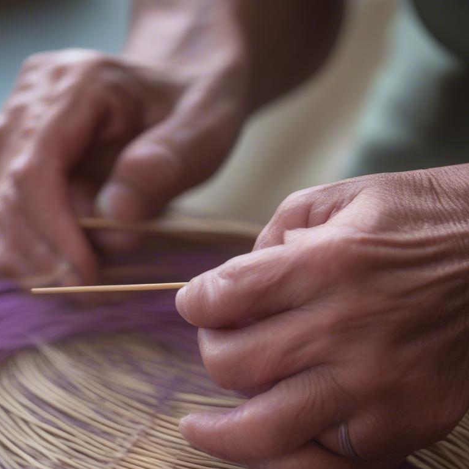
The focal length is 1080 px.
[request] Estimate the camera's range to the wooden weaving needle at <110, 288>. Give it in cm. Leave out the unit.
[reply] 34.8
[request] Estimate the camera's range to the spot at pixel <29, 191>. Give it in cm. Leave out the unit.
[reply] 42.4
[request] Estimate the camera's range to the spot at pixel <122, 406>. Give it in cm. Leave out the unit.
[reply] 38.8
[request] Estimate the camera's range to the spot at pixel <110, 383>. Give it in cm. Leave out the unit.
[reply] 40.0
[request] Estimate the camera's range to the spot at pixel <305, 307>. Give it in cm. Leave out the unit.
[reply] 31.3
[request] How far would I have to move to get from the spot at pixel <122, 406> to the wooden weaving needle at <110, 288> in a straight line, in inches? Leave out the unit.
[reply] 2.3
